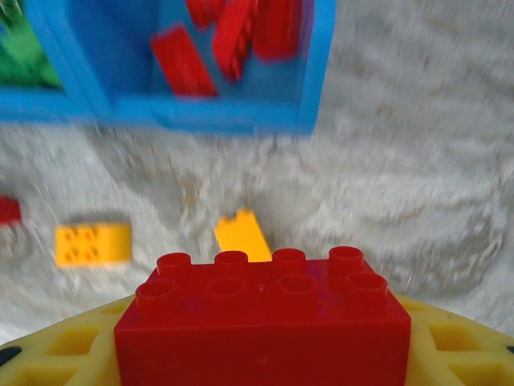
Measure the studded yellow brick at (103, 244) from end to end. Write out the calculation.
Real size ≈ 5.8 cm
Endpoints: (56, 246), (131, 243)
Size in pixels = √((131 - 56)² + (246 - 243)²) = 75 px
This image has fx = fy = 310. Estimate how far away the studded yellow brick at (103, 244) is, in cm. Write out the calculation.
Distance = focal length · real size / size in pixels = 310 · 5.8 / 75 = 24.0 cm
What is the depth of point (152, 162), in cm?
27.0
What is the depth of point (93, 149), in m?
0.274
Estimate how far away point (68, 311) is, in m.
0.263
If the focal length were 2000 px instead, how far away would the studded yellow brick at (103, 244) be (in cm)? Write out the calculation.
Distance = focal length · real size / size in pixels = 2000 · 5.8 / 75 = 154.7 cm
